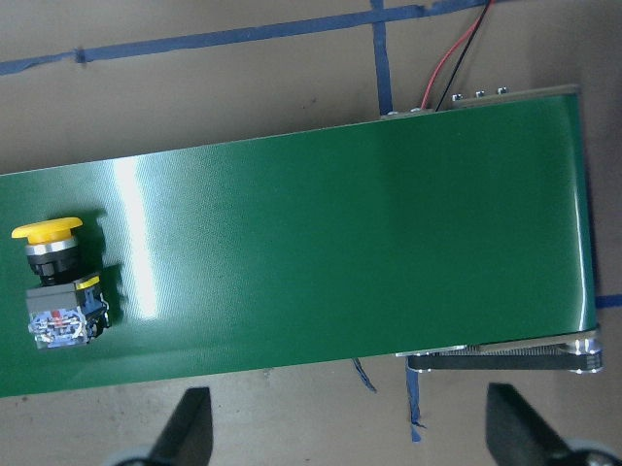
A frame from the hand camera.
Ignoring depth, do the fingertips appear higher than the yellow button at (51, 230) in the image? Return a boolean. false
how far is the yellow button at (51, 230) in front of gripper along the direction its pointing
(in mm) 130 mm
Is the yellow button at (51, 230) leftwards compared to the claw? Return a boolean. true
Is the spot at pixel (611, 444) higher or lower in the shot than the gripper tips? lower
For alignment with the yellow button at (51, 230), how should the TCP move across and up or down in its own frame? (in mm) 177 mm left, then 45 mm up
